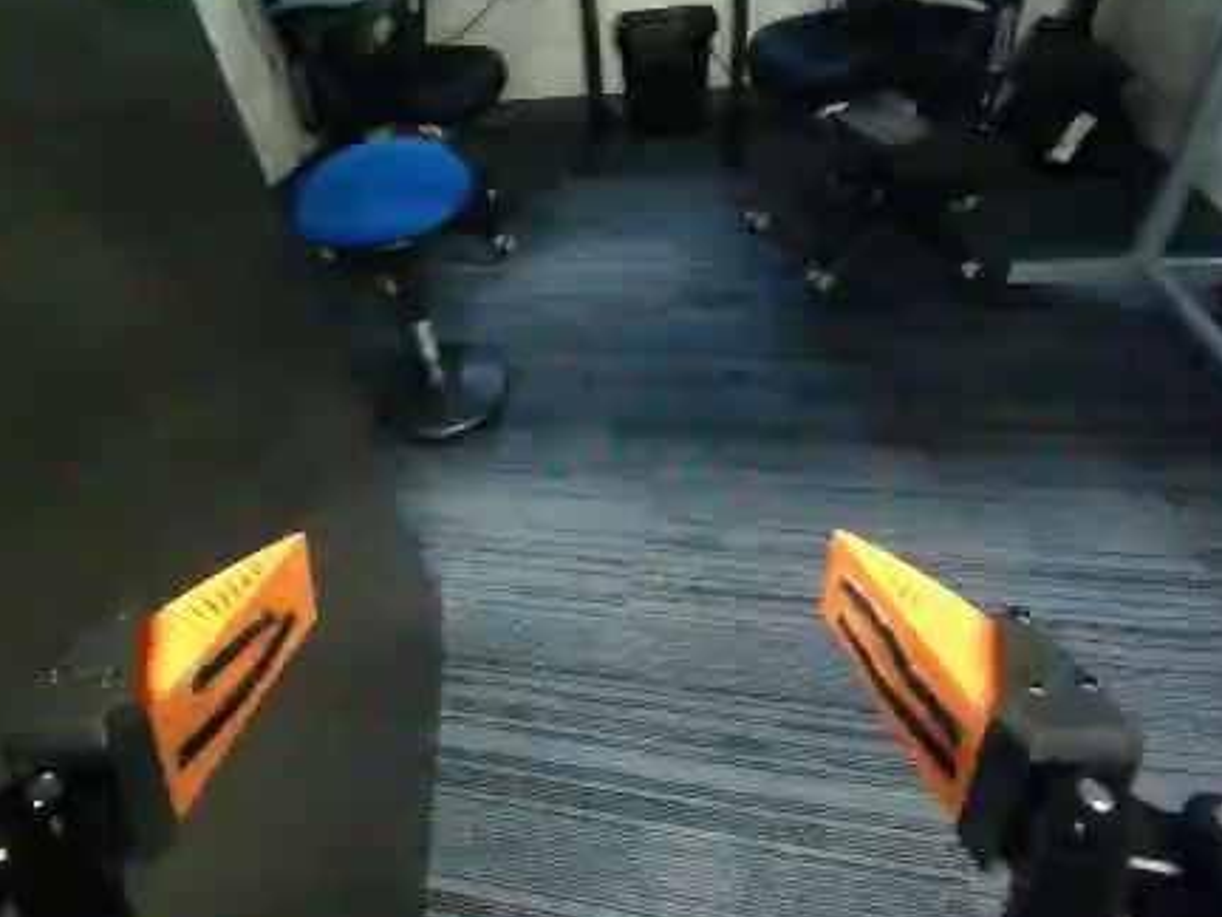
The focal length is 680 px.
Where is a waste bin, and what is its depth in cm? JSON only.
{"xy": [666, 43], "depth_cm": 247.0}
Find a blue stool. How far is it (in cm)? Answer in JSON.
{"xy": [383, 193], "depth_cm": 116.9}
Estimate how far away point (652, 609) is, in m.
1.131
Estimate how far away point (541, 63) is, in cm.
285.5
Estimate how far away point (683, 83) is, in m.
2.565
